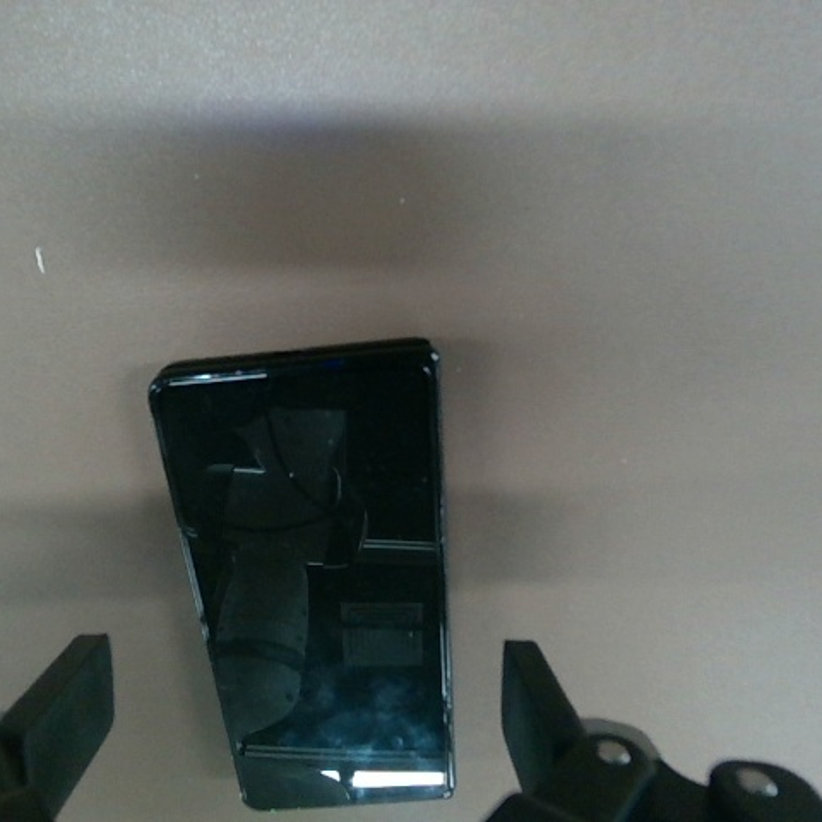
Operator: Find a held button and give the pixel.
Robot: Not in this picture.
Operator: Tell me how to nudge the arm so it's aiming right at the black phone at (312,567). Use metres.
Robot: Left 0.001 m; up 0.015 m.
